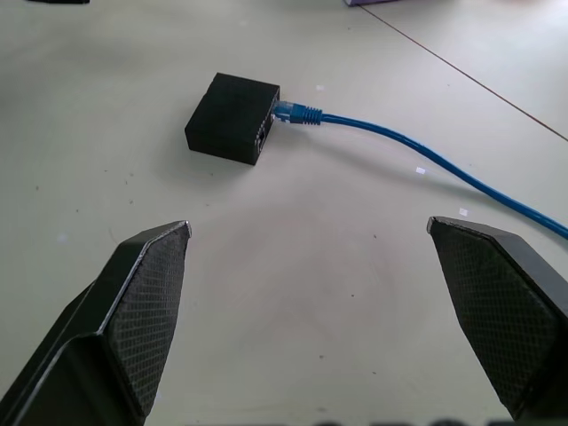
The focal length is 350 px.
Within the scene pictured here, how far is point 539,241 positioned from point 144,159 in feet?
0.767

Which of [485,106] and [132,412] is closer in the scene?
[132,412]

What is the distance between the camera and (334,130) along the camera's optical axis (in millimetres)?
234

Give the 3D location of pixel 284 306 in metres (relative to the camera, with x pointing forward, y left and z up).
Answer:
(0.164, -0.002, -0.044)

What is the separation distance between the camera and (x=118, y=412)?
6.3 centimetres

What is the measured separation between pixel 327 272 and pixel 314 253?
1.3 cm

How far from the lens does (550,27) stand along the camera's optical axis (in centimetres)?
32.1

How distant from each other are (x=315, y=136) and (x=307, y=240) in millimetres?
78

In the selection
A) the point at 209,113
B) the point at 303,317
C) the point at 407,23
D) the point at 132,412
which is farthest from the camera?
the point at 407,23

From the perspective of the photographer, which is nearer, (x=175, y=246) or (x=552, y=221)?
(x=175, y=246)

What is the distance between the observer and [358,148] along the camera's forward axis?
226mm

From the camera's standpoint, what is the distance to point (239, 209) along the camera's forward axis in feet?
0.650

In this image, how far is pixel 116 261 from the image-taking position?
7.0 cm

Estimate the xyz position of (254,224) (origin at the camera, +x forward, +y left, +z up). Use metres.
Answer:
(0.193, 0.014, -0.007)

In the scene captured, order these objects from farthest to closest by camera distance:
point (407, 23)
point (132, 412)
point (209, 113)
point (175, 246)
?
point (407, 23) → point (209, 113) → point (175, 246) → point (132, 412)

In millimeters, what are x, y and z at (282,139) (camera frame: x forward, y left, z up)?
(229, -2, 48)

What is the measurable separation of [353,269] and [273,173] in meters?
0.076

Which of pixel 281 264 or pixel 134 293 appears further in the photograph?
pixel 281 264

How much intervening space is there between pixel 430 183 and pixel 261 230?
0.108 m

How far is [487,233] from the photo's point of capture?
0.251 feet

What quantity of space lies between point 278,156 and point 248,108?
3.5cm

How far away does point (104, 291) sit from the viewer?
6.3 centimetres

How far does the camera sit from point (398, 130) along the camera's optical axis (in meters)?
0.235
